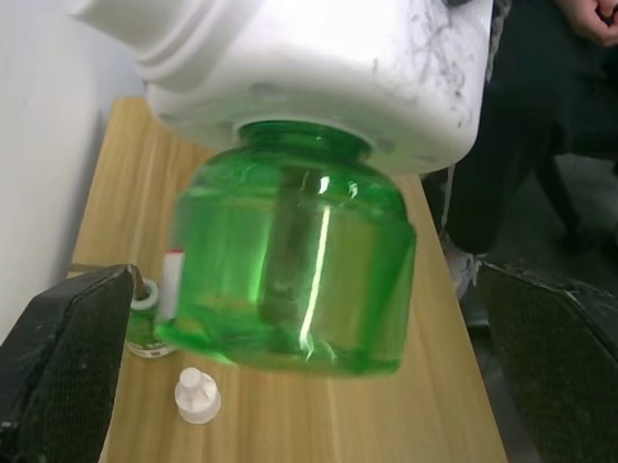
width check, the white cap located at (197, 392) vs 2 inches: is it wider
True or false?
false
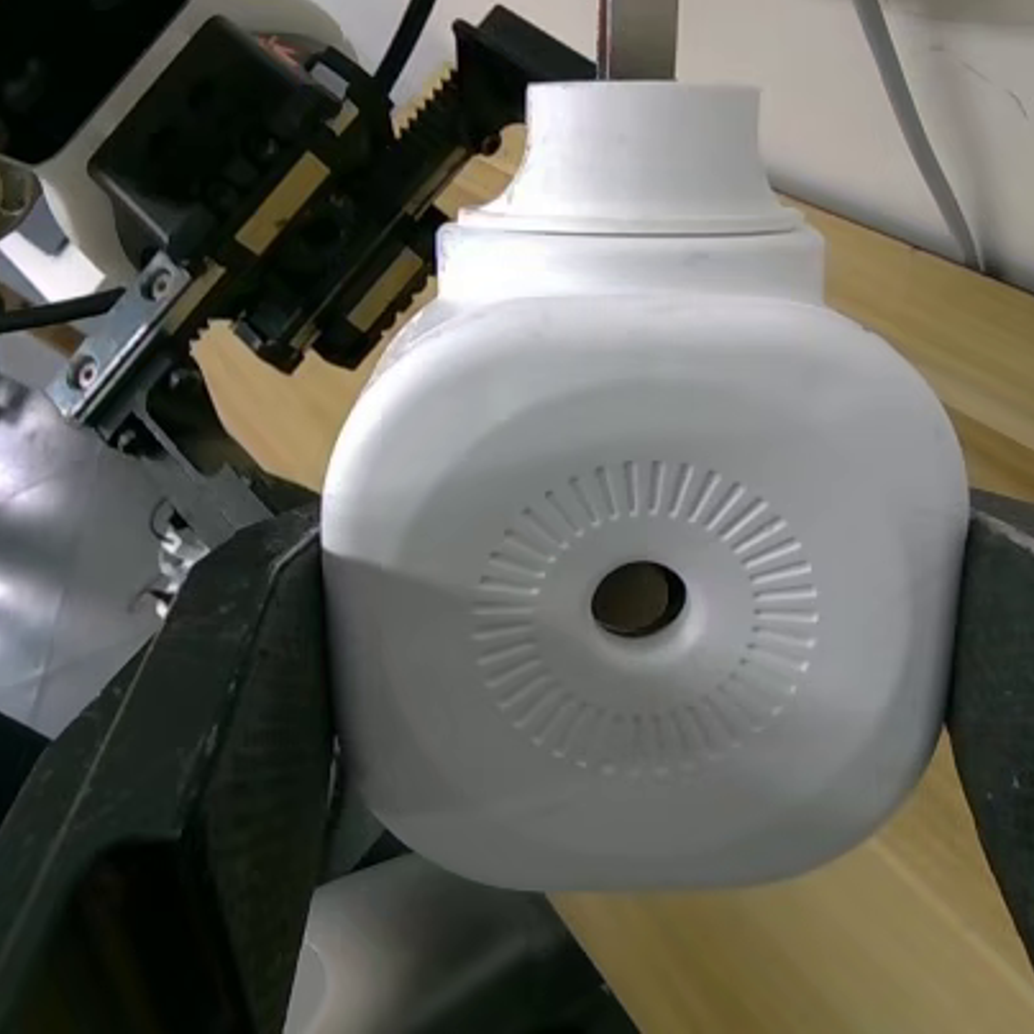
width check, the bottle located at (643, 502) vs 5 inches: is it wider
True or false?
false
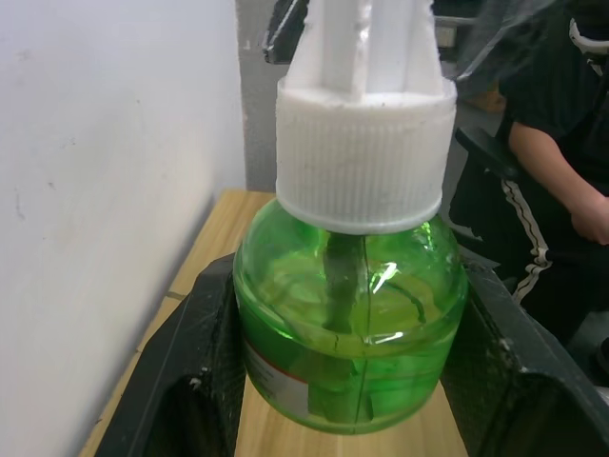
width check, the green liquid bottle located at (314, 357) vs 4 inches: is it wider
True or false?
false
